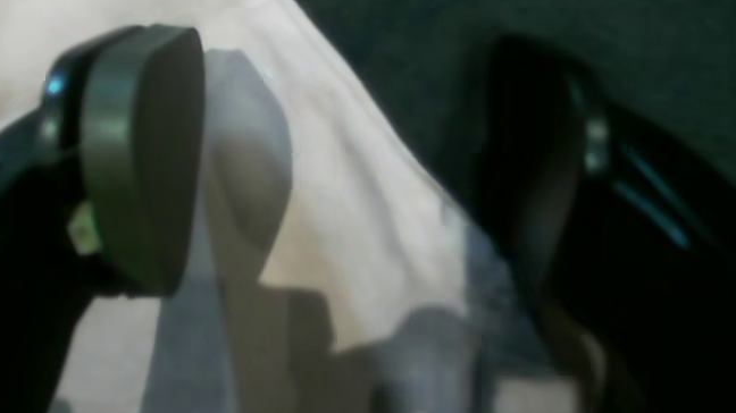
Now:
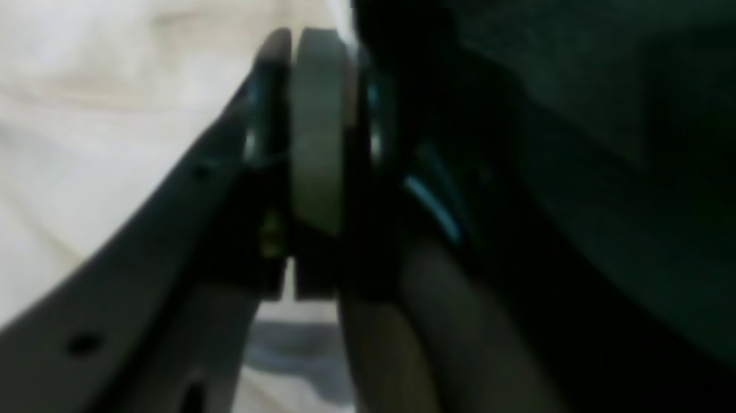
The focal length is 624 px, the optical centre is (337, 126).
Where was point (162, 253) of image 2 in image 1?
on the gripper
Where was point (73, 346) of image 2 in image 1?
on the gripper
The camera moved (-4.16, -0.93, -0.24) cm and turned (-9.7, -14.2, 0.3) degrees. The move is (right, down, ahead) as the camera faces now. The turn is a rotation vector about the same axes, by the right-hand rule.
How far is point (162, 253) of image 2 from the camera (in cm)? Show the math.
In image 1: it moves with the camera, so can't triangulate
Depth ≈ 7.0 cm
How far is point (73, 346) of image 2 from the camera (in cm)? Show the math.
In image 1: it moves with the camera, so can't triangulate
Depth ≈ 5.8 cm
